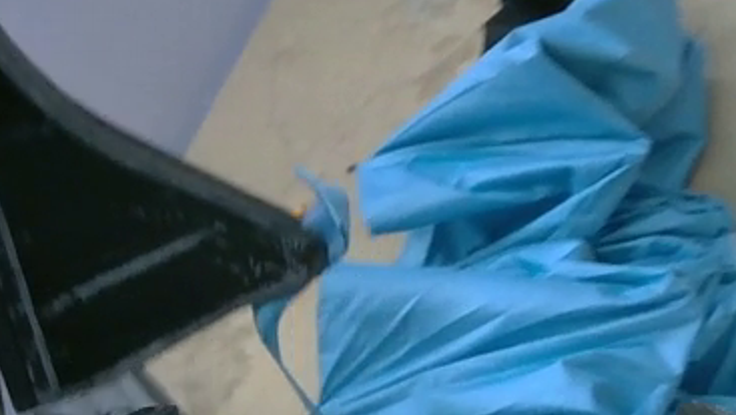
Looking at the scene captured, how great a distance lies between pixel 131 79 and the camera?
2.696 ft

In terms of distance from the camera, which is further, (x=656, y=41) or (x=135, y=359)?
(x=656, y=41)

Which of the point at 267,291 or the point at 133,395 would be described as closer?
the point at 267,291

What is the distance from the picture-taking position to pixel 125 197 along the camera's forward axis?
0.704 feet

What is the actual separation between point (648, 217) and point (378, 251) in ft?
0.803

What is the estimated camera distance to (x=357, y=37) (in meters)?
0.716

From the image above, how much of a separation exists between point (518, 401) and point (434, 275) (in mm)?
57

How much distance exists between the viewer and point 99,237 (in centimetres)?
21.4

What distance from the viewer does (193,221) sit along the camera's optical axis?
22.5cm

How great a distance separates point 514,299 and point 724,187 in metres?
0.176

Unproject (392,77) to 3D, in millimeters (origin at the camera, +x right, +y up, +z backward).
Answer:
(19, 99, -660)

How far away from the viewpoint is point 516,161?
382mm

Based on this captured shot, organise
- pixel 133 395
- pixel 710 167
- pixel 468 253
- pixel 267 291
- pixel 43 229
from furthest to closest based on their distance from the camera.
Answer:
pixel 133 395 > pixel 710 167 > pixel 468 253 > pixel 267 291 > pixel 43 229

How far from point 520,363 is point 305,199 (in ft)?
1.282

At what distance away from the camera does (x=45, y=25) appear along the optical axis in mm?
769

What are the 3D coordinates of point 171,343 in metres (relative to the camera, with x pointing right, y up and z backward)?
(-0.050, -0.035, -0.229)

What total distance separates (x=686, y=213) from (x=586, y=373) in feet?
0.407

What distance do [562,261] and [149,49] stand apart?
23.00 inches

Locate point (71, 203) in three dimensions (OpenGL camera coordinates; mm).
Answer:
(-69, 1, -208)

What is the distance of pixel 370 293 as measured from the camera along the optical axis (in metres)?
0.325

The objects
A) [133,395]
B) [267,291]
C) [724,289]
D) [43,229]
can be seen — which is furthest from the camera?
[133,395]

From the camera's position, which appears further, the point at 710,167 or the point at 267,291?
the point at 710,167

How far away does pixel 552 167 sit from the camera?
1.218 ft
